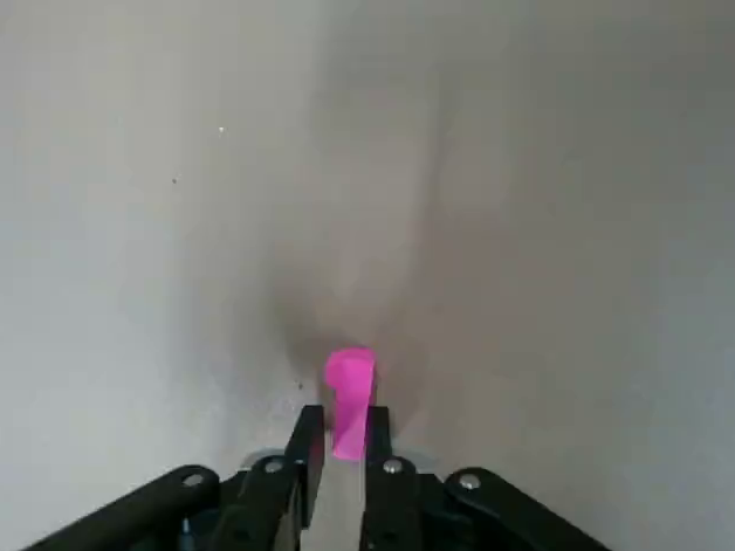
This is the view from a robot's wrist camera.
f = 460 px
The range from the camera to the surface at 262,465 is 11 cm.
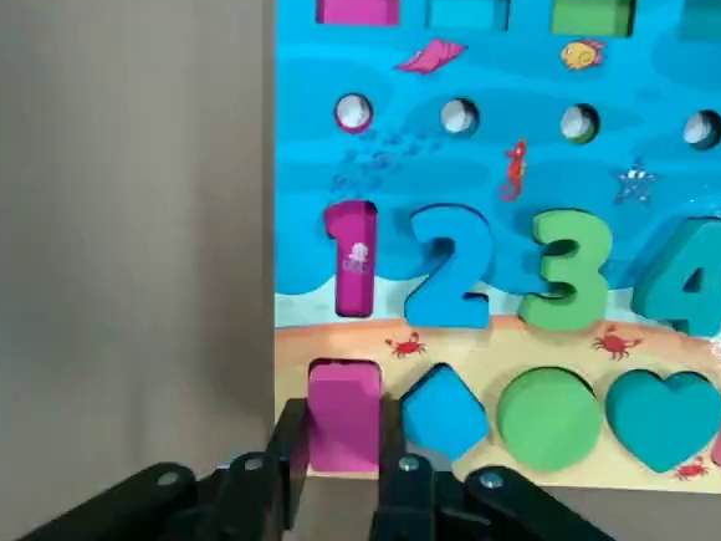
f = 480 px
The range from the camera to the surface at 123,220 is 17 cm.
